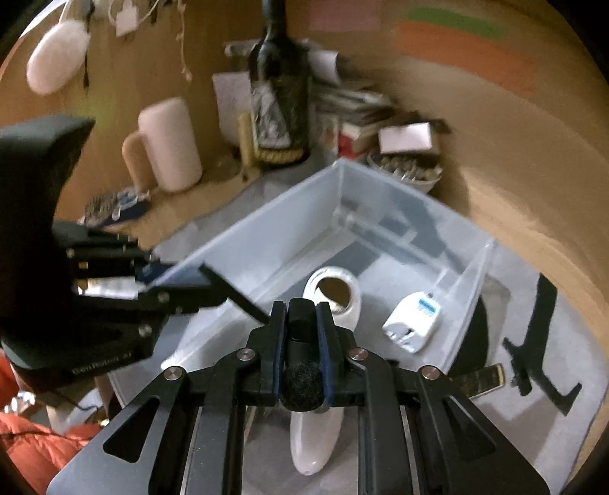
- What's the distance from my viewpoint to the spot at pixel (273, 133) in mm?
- Approximately 264 millimetres
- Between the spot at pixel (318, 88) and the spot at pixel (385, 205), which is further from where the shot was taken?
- The spot at pixel (318, 88)
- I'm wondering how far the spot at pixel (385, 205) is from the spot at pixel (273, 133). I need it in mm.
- Approximately 163 millimetres
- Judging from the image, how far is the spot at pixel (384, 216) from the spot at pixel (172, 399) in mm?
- Approximately 220 millimetres
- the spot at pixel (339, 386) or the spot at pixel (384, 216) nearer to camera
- The spot at pixel (339, 386)
